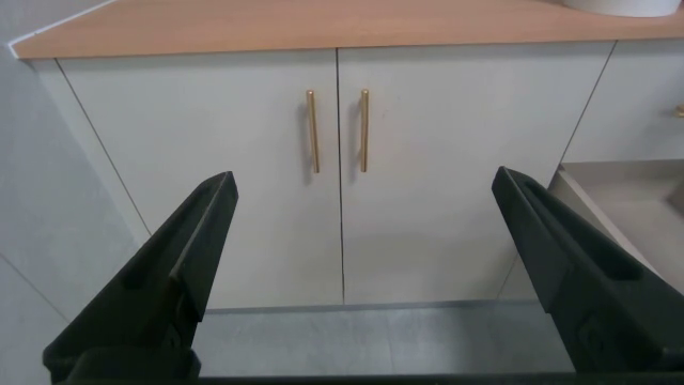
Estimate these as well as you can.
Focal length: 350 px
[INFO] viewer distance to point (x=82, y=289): 591 mm
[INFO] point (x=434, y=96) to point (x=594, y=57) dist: 238 mm
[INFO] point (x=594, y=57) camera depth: 502 mm
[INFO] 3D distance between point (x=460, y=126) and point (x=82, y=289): 702 mm
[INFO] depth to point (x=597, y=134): 592 mm
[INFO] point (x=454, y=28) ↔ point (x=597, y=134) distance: 325 mm
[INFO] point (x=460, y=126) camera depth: 575 mm
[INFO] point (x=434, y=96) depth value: 538 mm
